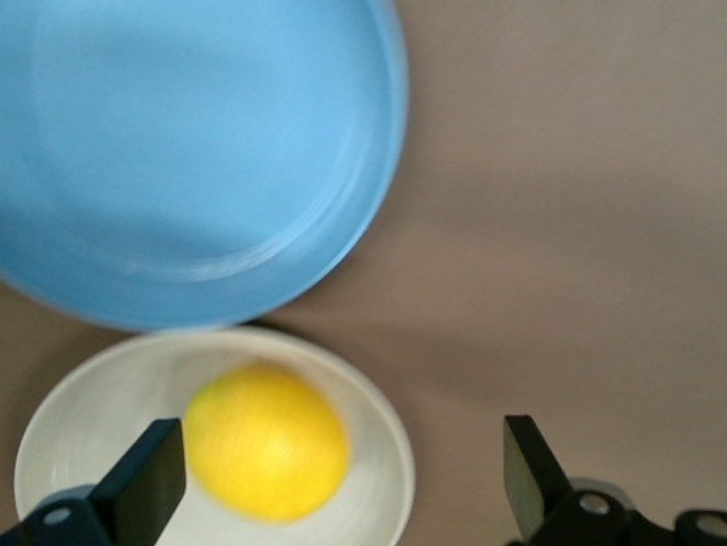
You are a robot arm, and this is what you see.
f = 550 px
The lemon less wide than 5in?

Yes.

Give me the range from the camera to the lemon.

Around 9.3in.

